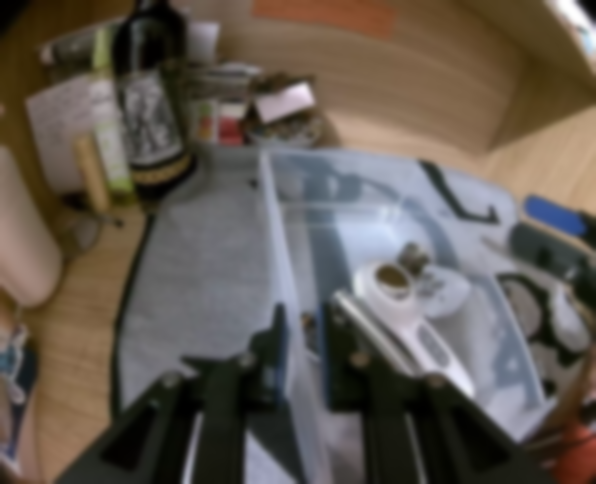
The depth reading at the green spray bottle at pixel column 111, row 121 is 7 in.
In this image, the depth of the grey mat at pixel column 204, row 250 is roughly 8 in.
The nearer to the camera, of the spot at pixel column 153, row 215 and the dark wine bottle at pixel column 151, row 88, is the dark wine bottle at pixel column 151, row 88.
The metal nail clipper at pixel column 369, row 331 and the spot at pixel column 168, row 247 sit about 7 in from each other.
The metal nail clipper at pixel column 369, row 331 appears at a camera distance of 6 in.
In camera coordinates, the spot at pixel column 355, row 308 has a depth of 7 in.
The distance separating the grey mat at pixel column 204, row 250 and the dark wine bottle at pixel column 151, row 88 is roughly 6 in.
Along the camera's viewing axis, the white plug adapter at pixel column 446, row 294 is 6 in out.
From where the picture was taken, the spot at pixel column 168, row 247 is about 8 in away.
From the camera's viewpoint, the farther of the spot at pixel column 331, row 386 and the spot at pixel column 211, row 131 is the spot at pixel column 211, row 131.
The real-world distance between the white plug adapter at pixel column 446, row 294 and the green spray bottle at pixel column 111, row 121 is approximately 13 in.
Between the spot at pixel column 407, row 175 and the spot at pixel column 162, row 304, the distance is 10 in.
